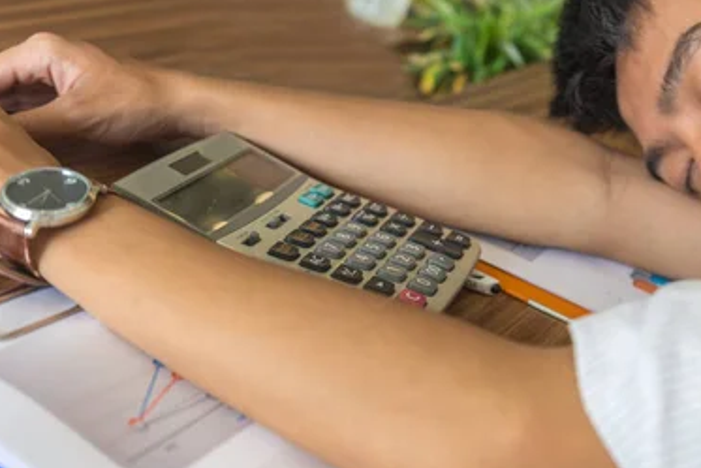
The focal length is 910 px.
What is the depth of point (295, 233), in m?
0.637
